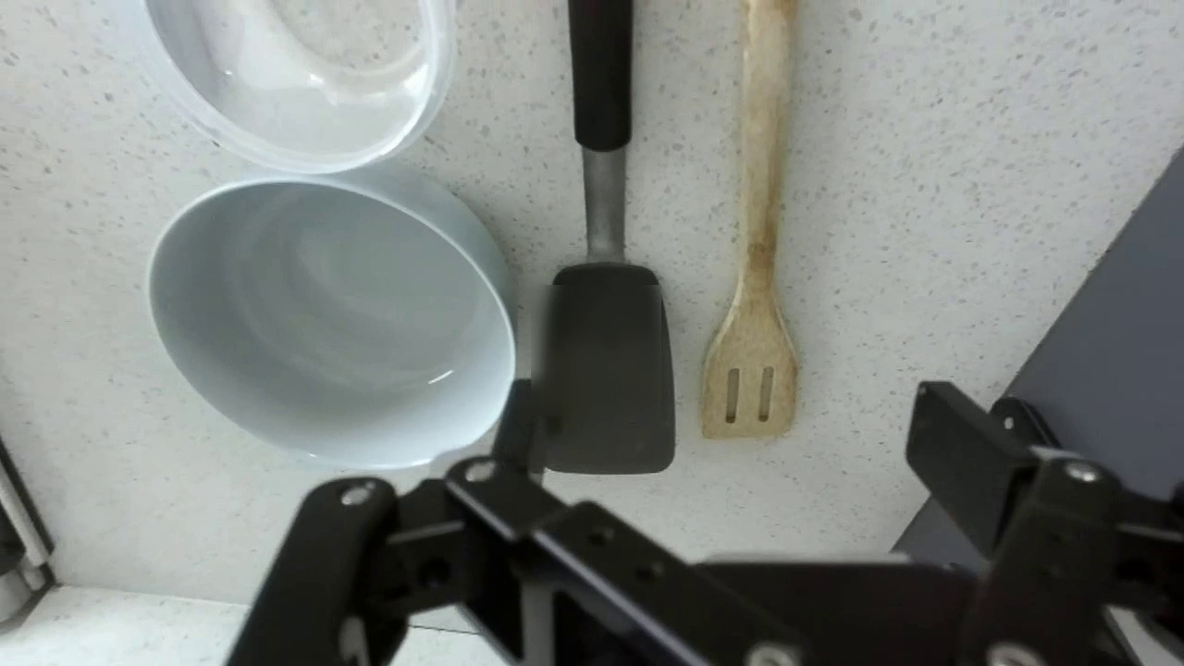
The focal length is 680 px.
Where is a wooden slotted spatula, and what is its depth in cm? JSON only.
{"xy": [754, 355], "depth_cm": 40.3}
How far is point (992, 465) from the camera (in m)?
0.127
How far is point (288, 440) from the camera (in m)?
0.377
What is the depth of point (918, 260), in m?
0.377
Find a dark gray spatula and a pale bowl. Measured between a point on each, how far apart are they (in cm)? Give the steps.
Dark gray spatula: at (610, 370), depth: about 38.1 cm
Pale bowl: at (333, 325), depth: about 40.2 cm
Gap in the image plane: about 16.5 cm
Depth gap = 40.2 - 38.1 = 2.1 cm
Distance = sqrt(gap in the image plane^2 + depth gap^2) = sqrt(16.5^2 + 2.1^2) = 16.6 cm
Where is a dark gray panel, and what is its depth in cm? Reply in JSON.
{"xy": [1115, 334], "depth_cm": 35.1}
